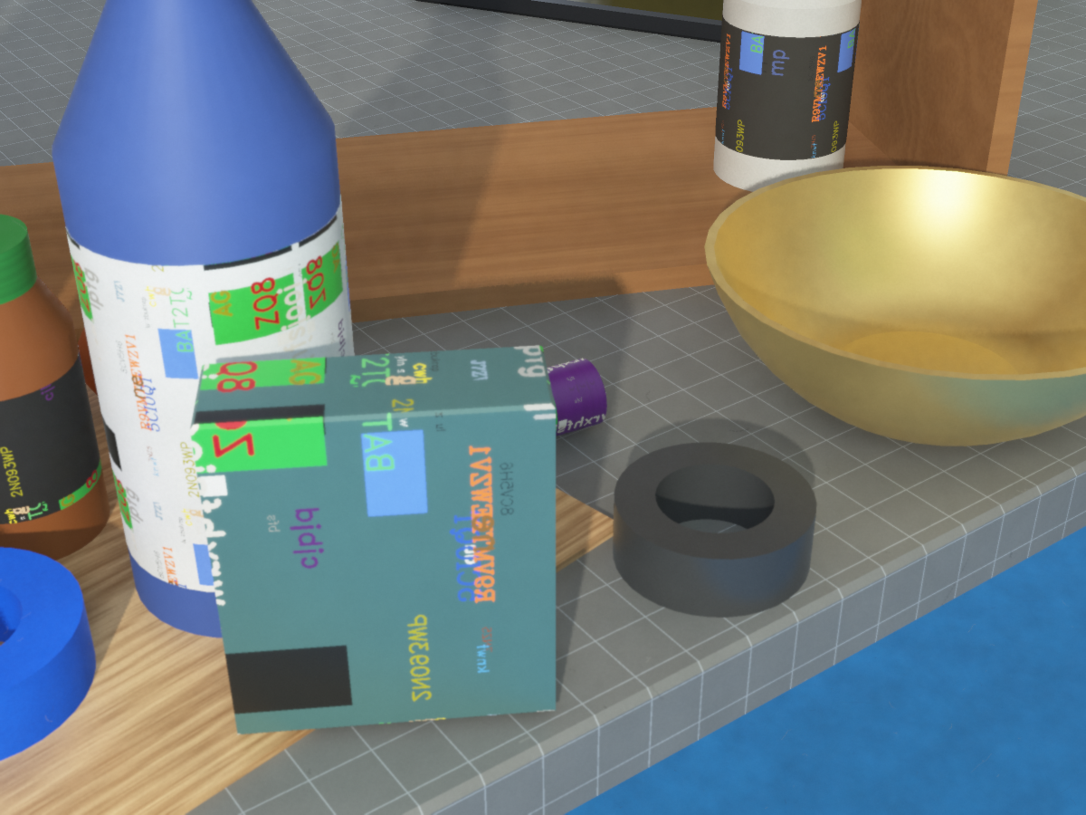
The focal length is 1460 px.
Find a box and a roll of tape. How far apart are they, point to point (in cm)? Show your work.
Box: at (381, 535), depth ≈ 31.5 cm
Roll of tape: at (709, 559), depth ≈ 37.0 cm
Difference in the image plane ≈ 7.8 cm
Depth difference = 37.0 − 31.5 = 5.5 cm
Distance = √(difference in the image plane² + depth difference²) = √(7.8² + 5.5²) = 9.5 cm
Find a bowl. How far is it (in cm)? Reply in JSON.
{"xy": [913, 298], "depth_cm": 51.1}
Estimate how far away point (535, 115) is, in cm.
69.1
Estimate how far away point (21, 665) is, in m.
0.334
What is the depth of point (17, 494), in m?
0.383
